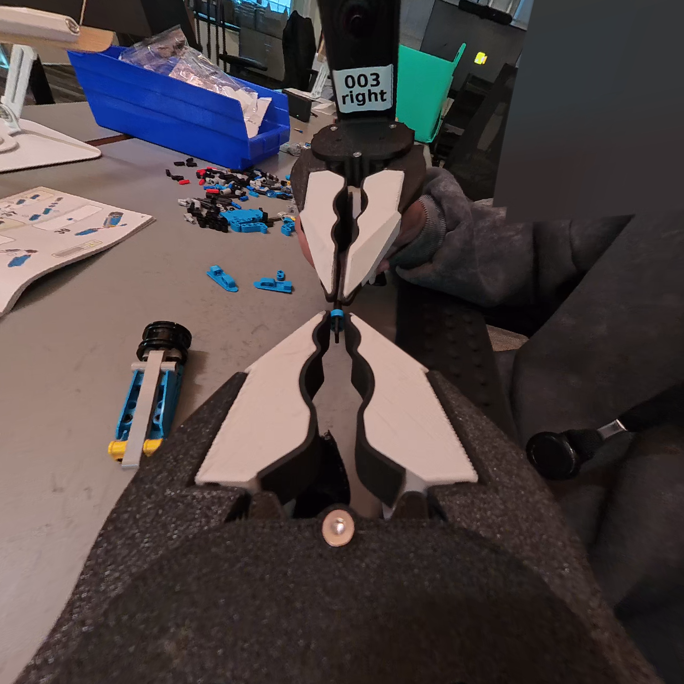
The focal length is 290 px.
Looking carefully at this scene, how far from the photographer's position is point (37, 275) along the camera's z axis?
223mm

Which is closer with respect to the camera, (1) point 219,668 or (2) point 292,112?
(1) point 219,668

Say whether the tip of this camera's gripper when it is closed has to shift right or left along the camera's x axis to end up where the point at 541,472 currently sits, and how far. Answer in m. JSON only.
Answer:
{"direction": "right", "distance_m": 0.139}

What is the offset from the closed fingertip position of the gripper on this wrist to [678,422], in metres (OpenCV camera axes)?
(0.199, 0.062, 0.017)

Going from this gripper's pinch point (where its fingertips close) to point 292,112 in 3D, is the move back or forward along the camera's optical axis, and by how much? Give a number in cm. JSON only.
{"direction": "forward", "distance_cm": 80.4}

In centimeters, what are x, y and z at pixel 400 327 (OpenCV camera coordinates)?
(6.0, -1.5, 29.1)

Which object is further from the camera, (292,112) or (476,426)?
(292,112)

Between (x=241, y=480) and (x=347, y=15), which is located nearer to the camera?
(x=241, y=480)

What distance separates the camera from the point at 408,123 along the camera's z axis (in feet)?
3.93

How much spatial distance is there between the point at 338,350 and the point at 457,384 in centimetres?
10.5

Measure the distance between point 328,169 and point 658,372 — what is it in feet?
0.85

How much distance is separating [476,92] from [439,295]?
3.31 meters

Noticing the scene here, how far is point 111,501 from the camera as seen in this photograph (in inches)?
5.86

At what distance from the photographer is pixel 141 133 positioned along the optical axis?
495 millimetres

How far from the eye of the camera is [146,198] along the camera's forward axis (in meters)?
0.37

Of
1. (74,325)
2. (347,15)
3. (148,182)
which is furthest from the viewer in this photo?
(148,182)

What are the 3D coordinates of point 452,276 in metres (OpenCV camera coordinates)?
(0.123, -0.073, 0.319)

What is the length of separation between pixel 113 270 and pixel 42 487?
0.634 feet

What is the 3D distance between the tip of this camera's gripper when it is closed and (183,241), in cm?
26.7

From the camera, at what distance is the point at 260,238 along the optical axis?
1.204 feet

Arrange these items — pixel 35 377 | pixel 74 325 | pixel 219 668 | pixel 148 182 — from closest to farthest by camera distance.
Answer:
pixel 219 668, pixel 35 377, pixel 74 325, pixel 148 182

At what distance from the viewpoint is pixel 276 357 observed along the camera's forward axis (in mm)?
101

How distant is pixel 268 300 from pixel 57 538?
211mm

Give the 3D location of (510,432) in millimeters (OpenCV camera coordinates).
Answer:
(126, 67, 214)

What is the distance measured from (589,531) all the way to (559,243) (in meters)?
0.26

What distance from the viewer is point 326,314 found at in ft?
0.44

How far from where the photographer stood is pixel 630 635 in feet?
0.49
